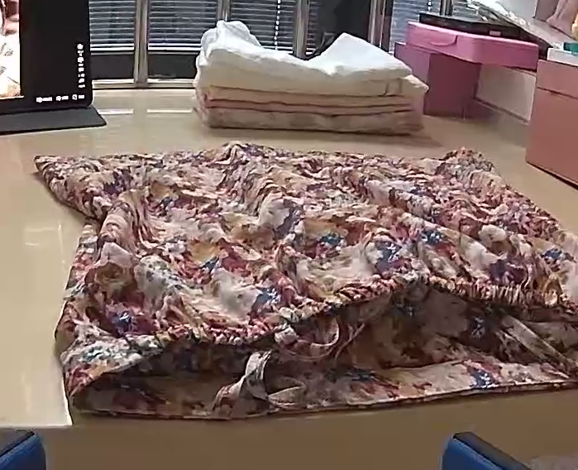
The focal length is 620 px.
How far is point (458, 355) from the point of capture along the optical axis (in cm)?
29.1

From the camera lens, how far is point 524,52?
0.811 m

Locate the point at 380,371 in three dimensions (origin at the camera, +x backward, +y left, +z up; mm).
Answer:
(-279, -43, -62)

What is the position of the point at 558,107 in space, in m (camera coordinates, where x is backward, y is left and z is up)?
(-0.653, -0.311, 0.150)

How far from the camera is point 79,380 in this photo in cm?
23.1

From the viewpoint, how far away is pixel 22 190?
0.482 metres

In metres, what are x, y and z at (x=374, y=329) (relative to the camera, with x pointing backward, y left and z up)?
(-0.291, -0.041, -0.045)

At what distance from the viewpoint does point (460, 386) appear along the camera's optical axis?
0.268 metres

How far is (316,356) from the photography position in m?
0.258

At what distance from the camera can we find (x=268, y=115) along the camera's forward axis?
72.4 centimetres

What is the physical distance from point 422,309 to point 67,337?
17.3cm

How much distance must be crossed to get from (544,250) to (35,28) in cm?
70.2

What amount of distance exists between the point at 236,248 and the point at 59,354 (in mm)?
108

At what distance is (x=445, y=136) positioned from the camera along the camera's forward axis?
790 millimetres

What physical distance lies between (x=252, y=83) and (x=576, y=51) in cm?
39.1

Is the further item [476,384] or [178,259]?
[178,259]

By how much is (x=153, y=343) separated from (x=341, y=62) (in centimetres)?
58.8

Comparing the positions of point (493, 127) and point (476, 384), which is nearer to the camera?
point (476, 384)

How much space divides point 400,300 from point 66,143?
1.507 ft

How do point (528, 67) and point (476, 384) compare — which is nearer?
point (476, 384)

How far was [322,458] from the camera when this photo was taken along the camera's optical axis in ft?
0.832

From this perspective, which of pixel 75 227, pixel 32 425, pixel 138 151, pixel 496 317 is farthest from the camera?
pixel 138 151

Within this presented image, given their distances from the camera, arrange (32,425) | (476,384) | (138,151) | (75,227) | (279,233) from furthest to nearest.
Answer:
(138,151)
(75,227)
(279,233)
(476,384)
(32,425)
